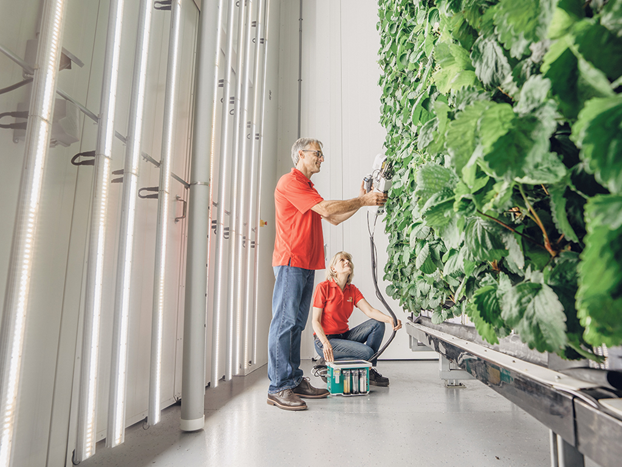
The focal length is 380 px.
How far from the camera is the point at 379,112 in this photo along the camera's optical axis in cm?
434

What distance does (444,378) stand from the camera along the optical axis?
2.37 m

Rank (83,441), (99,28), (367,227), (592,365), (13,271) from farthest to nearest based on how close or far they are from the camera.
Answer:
(367,227), (99,28), (83,441), (13,271), (592,365)

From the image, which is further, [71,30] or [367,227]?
[367,227]

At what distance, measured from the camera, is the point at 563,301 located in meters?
0.48

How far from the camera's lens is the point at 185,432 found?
188cm

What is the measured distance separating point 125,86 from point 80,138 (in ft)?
1.39

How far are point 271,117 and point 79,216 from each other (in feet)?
9.44

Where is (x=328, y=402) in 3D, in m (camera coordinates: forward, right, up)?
(2.37, 0.12, -1.06)

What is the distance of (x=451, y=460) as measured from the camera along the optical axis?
1424 mm

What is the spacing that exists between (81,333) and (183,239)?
3.20 feet

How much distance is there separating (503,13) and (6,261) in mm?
1473

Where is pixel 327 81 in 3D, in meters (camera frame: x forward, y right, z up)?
(4.45, 0.21, 1.79)

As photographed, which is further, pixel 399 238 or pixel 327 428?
pixel 399 238

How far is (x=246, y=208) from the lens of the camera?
333 cm

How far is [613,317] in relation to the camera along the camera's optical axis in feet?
0.97

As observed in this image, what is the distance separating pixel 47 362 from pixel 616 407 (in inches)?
64.5

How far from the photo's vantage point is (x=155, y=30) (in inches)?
84.7

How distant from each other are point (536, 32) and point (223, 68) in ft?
9.14

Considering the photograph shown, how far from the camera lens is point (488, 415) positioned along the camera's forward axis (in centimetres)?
193

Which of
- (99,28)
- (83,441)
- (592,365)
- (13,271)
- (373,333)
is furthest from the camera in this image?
(373,333)

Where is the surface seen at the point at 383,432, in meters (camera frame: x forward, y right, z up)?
(1.77, 0.35, -0.94)

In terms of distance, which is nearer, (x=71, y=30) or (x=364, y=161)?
(x=71, y=30)
